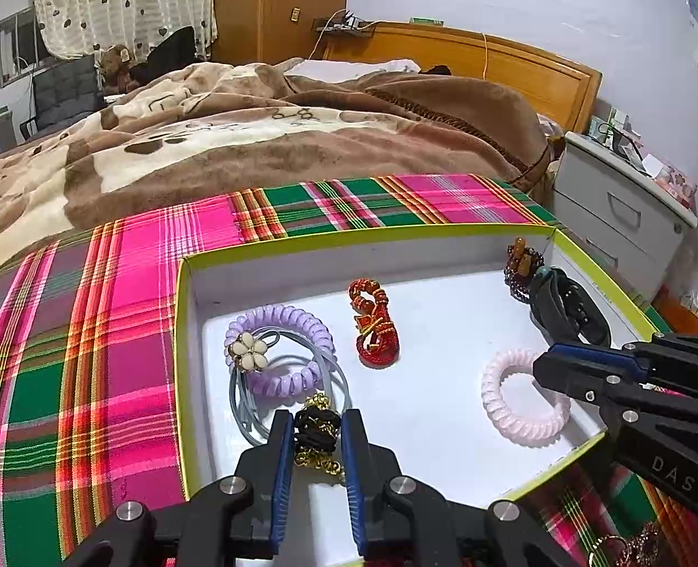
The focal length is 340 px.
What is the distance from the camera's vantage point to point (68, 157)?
520 millimetres

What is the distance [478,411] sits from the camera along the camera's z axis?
14.5cm

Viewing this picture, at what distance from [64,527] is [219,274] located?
147mm

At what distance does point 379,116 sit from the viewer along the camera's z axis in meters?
0.821

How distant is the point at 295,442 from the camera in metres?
0.115

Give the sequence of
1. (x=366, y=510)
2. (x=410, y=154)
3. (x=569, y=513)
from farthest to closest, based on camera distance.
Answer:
(x=410, y=154), (x=569, y=513), (x=366, y=510)

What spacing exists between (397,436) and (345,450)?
0.043 m

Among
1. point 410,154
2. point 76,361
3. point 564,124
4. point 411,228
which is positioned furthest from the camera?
point 564,124

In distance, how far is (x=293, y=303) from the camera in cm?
18.6

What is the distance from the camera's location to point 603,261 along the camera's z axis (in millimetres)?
298

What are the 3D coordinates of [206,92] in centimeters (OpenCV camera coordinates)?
(-45.1, -66.2, 93.9)

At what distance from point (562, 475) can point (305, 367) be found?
0.137m

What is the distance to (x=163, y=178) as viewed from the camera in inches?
17.65

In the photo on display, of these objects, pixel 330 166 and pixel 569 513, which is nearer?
pixel 569 513

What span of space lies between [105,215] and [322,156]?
36.0cm

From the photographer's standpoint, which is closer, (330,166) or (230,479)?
(230,479)

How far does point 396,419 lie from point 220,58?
247.8cm

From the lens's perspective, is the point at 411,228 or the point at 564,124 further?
the point at 564,124

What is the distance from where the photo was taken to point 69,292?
0.175m

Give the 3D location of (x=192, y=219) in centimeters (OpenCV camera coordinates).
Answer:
(-12.4, -5.5, 25.1)

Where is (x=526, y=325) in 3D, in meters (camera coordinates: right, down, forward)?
(0.114, 0.023, 0.195)

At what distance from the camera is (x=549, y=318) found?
0.181m

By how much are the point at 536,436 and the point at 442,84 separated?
91.6cm
